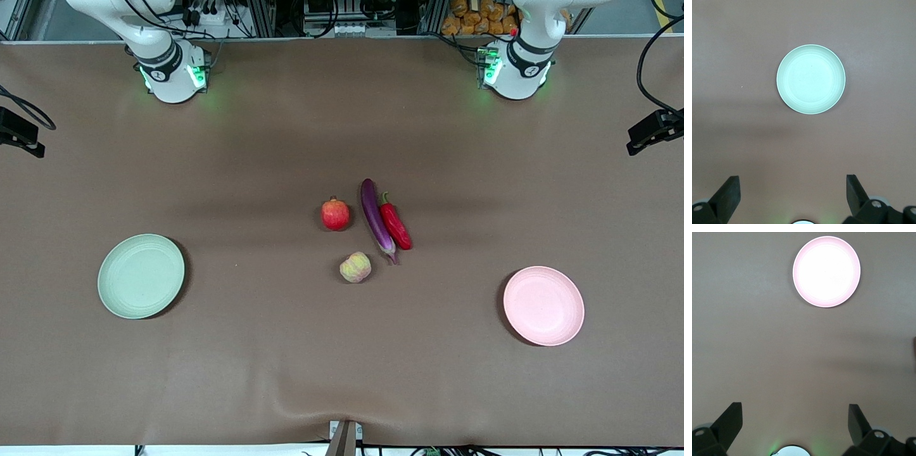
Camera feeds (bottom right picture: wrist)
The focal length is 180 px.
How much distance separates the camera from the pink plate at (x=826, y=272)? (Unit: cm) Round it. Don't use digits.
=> Fifty-five centimetres
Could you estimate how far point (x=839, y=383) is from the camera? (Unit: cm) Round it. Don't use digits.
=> Sixty-three centimetres
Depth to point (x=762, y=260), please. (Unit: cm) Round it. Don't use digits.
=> Fifty-six centimetres
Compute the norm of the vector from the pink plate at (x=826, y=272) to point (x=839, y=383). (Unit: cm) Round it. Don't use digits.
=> Thirty-seven centimetres
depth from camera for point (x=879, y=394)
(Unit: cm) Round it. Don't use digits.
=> Sixty-three centimetres
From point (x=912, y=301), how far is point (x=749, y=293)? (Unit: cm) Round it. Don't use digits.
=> Fifty-two centimetres
